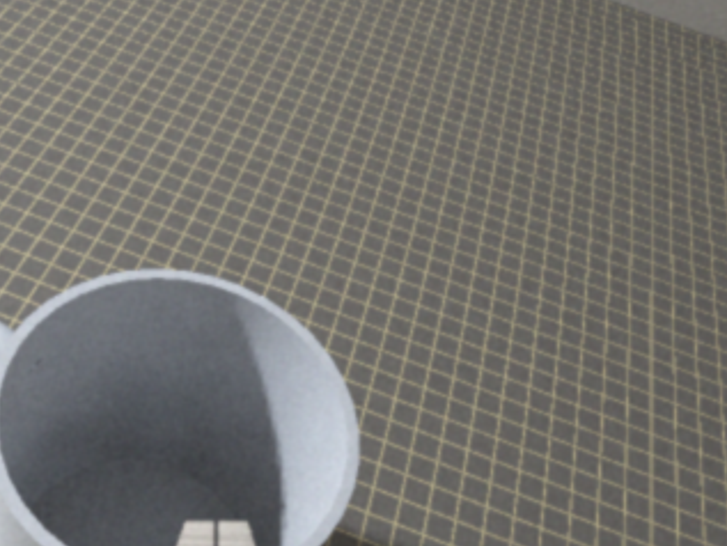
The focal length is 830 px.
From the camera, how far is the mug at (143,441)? Looks like 27.5 cm.
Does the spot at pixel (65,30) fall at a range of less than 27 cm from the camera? no
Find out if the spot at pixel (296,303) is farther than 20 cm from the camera yes
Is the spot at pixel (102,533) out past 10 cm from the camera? yes
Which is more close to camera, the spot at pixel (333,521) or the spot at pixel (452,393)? The spot at pixel (333,521) sits closer.
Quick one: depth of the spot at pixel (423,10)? Approximately 55.9 cm.
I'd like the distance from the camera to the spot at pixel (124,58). Roughly 43.7 cm from the viewpoint.
